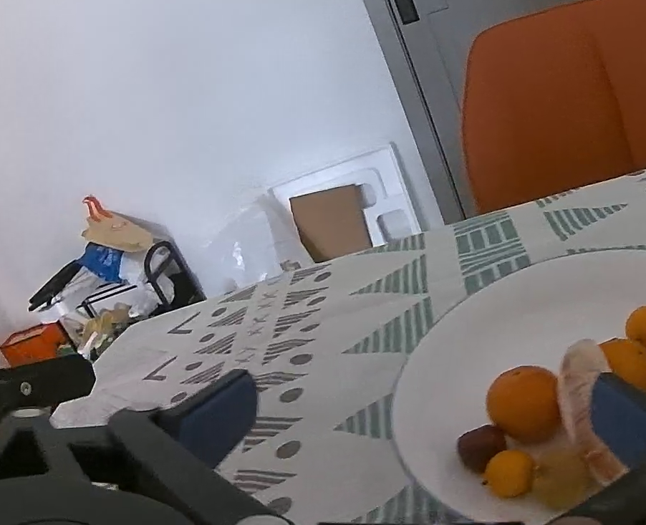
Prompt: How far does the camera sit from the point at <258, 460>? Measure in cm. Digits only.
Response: 34.3

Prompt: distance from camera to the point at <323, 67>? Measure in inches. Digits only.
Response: 64.4

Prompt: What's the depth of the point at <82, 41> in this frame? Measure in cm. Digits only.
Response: 173.3

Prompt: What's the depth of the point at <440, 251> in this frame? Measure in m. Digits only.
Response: 0.483

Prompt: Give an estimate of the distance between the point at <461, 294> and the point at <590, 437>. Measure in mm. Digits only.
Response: 203

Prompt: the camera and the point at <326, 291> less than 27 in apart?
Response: yes

